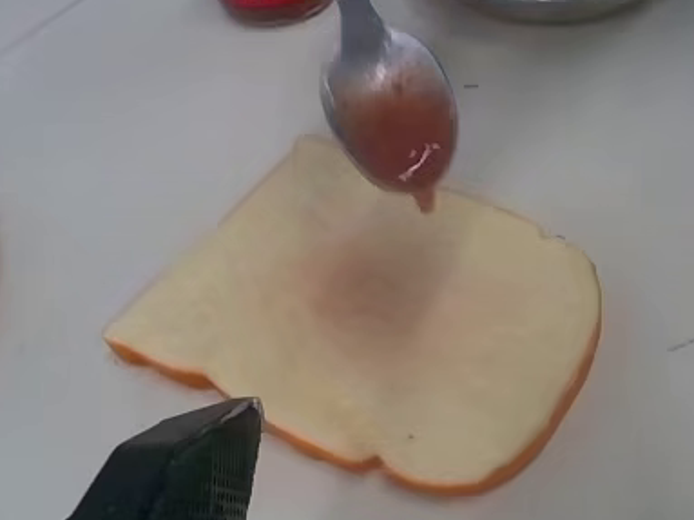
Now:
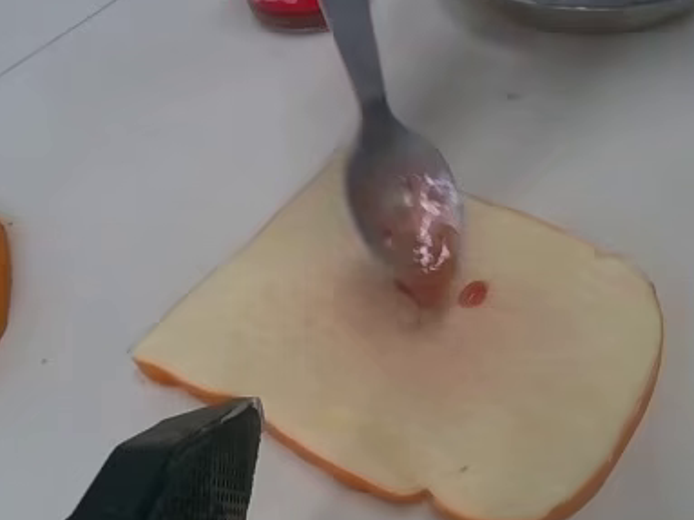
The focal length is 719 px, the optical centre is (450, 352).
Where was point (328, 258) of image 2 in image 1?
[291, 243]
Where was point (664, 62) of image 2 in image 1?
[617, 51]
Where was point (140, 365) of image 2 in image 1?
[112, 346]
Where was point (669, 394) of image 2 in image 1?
[608, 365]
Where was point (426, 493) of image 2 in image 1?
[377, 459]
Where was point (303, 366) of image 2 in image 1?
[266, 345]
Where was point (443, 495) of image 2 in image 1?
[392, 461]
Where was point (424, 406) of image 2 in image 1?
[378, 379]
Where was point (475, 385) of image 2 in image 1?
[426, 359]
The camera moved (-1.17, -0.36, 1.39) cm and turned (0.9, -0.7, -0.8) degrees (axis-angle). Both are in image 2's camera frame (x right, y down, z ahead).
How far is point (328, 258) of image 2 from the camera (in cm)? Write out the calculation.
Match in image 1: (291, 243)
Lens distortion: small
Corrected for the turn = (291, 243) rotated by (-0.9, 0.7, 0.8) degrees = (302, 253)
Disparity in x = 302 − 328 = -26 px
Pixels from centre = 302 − 450 = -148 px
Depth = (focal length × move right − pixels from centre × move ahead) ÷ disparity = (719 × (-1.17) − (-148) × 1.39) ÷ (-26) = (-841.23 − (-205.72)) ÷ (-26) = -635.51 ÷ (-26) = 24.4 cm
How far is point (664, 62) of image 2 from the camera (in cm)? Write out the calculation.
Match in image 1: (617, 51)
Lens distortion: small
Corrected for the turn = (617, 51) rotated by (-0.9, 0.7, 0.8) degrees = (629, 66)
Disparity in x = 629 − 664 = -35 px
Pixels from centre = 629 − 450 = 179 px
Depth = (focal length × move right − pixels from centre × move ahead) ÷ disparity = (719 × (-1.17) − 179 × 1.39) ÷ (-35) = (-841.23 − 248.81) ÷ (-35) = -1090.04 ÷ (-35) = 31.1 cm
